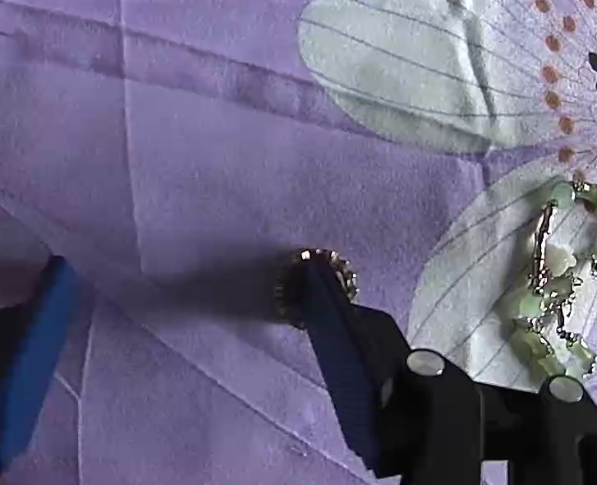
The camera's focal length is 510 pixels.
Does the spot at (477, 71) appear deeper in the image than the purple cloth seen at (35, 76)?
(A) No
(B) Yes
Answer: B
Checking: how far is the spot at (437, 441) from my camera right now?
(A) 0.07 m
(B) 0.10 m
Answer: A
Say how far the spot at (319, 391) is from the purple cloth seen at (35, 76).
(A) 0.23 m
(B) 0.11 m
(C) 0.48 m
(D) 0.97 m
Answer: B
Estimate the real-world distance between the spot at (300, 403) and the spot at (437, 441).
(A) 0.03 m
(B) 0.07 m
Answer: B
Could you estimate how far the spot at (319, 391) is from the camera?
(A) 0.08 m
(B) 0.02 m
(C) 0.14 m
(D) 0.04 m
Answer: C
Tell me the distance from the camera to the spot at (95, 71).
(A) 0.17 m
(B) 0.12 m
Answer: B
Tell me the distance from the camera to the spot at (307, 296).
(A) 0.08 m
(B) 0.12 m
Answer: B
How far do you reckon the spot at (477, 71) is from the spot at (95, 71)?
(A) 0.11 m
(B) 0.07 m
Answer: A
